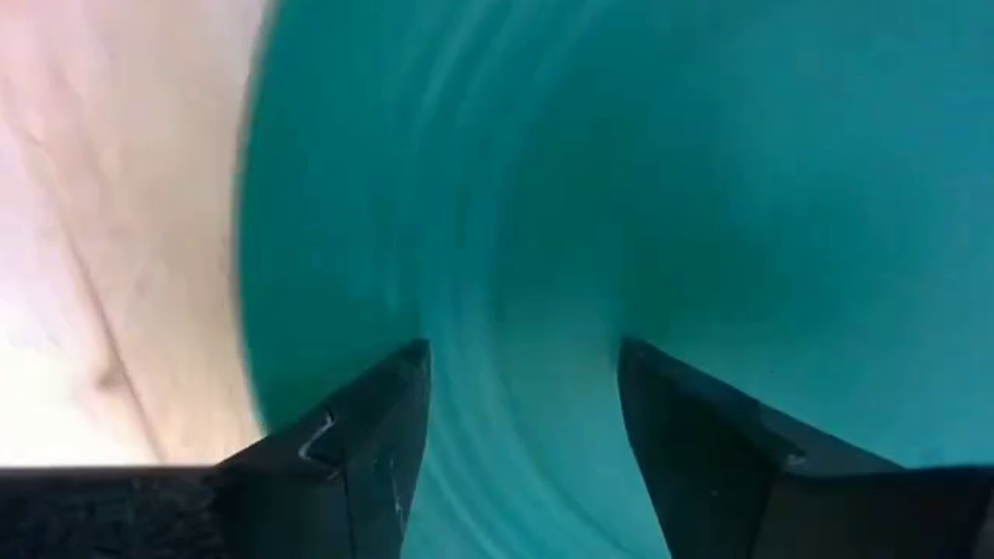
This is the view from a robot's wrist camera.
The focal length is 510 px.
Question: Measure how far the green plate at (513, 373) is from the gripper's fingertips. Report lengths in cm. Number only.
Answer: 0.9

